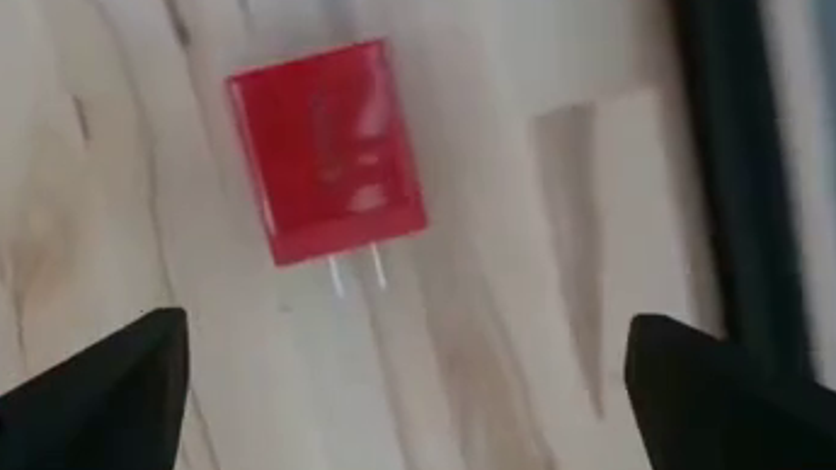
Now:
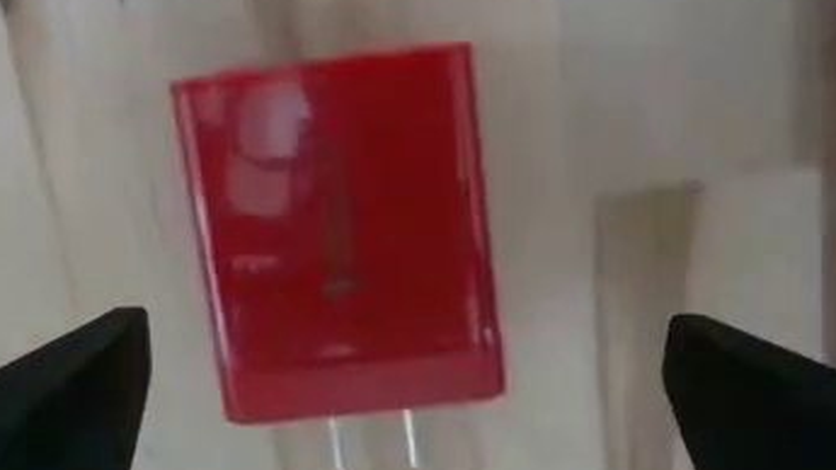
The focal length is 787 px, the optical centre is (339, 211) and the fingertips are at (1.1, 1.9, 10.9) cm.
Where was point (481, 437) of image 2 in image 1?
[481, 266]
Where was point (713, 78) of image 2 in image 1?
[578, 43]
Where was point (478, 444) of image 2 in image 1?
[480, 271]
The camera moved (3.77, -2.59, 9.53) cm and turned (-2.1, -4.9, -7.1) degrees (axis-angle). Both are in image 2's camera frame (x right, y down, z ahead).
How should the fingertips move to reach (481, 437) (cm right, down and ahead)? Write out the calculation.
Same point in image 1: (481, 266)
Lens distortion: small
Corrected for the turn = (481, 266) rotated by (2.1, 4.9, 7.1) degrees = (545, 260)
Shift in y = 260 - 437 = -177 px
Pixels from centre = 260 - 211 = 49 px
Depth = (focal length * move down - pixels from centre * move ahead) / shift = (787 * (-2.59) - 49 * 9.53) / (-177) = (-2038.33 - 466.97) / (-177) = -2505.3 / (-177) = 14.2 cm
Right of the camera = (x - centre x) * depth / focal length = (481 - 339) * 14.2 / 787 = 2.6 cm
Down from the camera = (y - centre y) * depth / focal length = (437 - 211) * 14.2 / 787 = 4.1 cm
Offset = (right, down, depth) - fingertips = (2.6, 4.1, 14.2) - (1.1, 1.9, 10.9) = (1.5, 2.2, 3.3) cm
Is that point where the fingertips would close? no
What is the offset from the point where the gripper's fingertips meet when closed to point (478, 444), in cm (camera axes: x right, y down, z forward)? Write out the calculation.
Same point in image 1: (480, 271)
Lens distortion: small
Corrected for the turn = (480, 271) rotated by (2.1, 4.9, 7.1) degrees = (543, 264)
Shift in y = 264 - 444 = -180 px
Pixels from centre = 264 - 211 = 53 px
Depth = (focal length * move down - pixels from centre * move ahead) / shift = (787 * (-2.59) - 53 * 9.53) / (-180) = (-2038.33 - 505.09) / (-180) = -2543.42 / (-180) = 14.1 cm
Right of the camera = (x - centre x) * depth / focal length = (478 - 339) * 14.1 / 787 = 2.5 cm
Down from the camera = (y - centre y) * depth / focal length = (444 - 211) * 14.1 / 787 = 4.2 cm
Offset = (right, down, depth) - fingertips = (2.5, 4.2, 14.1) - (1.1, 1.9, 10.9) = (1.4, 2.3, 3.2) cm
Is that point where the fingertips would close? no
